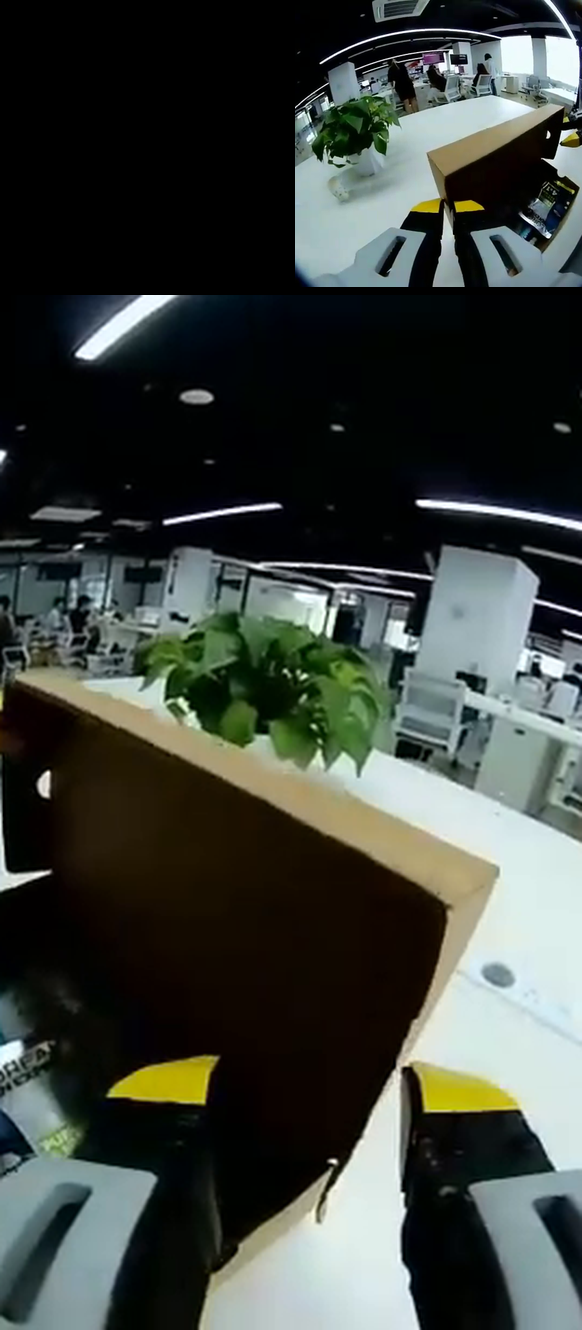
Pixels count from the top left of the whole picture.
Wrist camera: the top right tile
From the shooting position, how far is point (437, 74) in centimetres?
257.5

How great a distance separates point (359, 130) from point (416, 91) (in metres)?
2.909

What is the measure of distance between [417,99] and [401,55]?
426.8 centimetres

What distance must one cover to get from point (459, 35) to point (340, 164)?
21.365ft

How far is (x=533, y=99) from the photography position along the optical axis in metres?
3.371

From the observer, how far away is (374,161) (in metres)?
0.447

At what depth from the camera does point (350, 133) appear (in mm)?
313

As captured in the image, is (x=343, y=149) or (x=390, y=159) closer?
(x=343, y=149)

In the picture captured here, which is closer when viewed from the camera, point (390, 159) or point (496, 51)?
point (390, 159)

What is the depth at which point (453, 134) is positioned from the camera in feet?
2.050

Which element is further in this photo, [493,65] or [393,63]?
[493,65]

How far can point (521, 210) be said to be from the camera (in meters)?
0.192

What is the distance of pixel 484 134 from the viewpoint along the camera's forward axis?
0.122 metres

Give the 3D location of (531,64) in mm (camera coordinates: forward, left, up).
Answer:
(3201, -3553, 3128)

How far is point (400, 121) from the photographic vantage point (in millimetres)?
900

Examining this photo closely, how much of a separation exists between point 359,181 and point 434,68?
288.7cm

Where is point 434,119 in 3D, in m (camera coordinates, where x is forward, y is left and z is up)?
(0.831, 0.031, 0.160)
